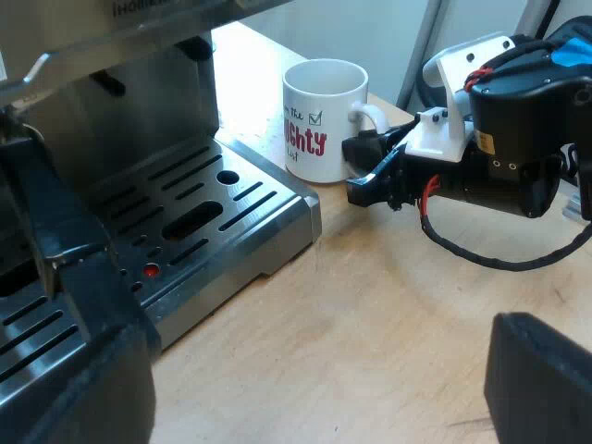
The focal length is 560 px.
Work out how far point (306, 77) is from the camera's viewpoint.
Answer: about 53.9 centimeters
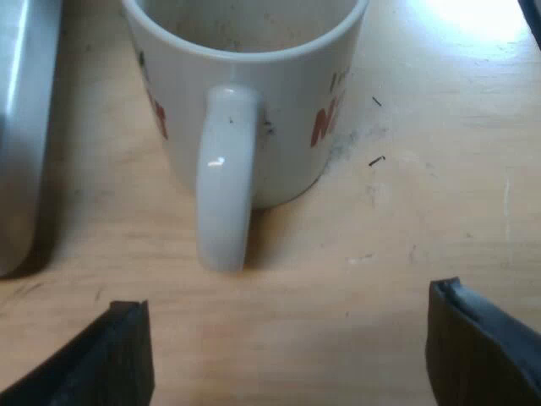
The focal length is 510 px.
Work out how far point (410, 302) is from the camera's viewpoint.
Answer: about 22.2 centimeters
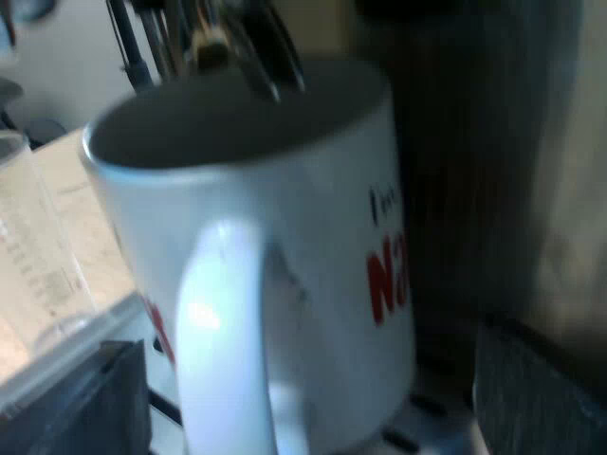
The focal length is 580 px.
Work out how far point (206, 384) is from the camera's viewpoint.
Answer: about 10.4 centimeters
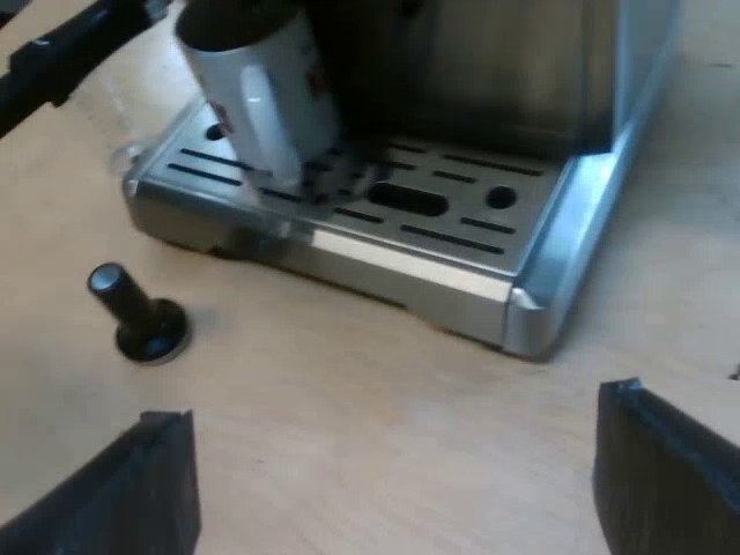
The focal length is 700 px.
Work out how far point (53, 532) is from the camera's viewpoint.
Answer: about 7.2 centimeters
